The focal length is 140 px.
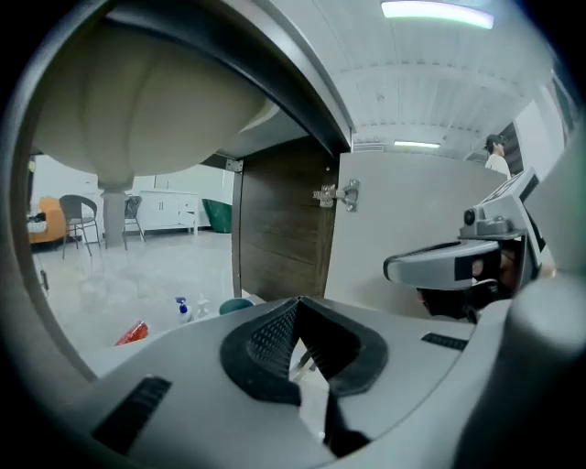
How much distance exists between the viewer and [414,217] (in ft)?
0.632

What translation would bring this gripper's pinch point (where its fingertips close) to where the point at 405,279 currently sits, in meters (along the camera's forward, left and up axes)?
(-0.011, -0.088, 0.011)

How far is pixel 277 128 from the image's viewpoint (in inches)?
11.82

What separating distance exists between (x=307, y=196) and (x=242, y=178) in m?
0.310

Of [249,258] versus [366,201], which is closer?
[366,201]

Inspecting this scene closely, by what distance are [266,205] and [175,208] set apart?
7.908 feet

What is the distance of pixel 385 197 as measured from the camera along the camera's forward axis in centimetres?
21.8

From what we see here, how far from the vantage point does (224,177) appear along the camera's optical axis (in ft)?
10.143

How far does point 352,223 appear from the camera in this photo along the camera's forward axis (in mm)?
255

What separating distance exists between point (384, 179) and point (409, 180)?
1.80 inches

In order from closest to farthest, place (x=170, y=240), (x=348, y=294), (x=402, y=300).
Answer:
(x=402, y=300) → (x=348, y=294) → (x=170, y=240)

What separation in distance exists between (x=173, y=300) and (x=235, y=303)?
71.7 cm

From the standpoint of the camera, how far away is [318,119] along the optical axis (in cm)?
16.5

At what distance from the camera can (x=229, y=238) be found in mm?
2290

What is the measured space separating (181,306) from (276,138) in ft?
2.205

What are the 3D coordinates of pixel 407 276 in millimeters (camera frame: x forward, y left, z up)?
(97, -97, -39)

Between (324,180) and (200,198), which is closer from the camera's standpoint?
(324,180)

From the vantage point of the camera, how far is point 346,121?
0.231 m

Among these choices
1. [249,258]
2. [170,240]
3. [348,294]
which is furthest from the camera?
[170,240]

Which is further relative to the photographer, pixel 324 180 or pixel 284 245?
pixel 284 245

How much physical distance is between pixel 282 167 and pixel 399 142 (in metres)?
4.073

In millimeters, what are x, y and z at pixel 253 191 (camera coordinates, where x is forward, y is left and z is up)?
(460, 147, 137)

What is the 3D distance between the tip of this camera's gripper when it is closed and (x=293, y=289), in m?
0.298

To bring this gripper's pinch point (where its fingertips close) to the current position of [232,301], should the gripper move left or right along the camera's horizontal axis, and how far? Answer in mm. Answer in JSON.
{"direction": "left", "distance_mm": 149}

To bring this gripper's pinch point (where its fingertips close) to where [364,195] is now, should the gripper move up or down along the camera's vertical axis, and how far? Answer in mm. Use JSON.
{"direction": "up", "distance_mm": 120}

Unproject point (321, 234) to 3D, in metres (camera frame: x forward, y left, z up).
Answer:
(0.318, -0.062, -0.009)

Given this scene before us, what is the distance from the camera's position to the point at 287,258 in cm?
38.8
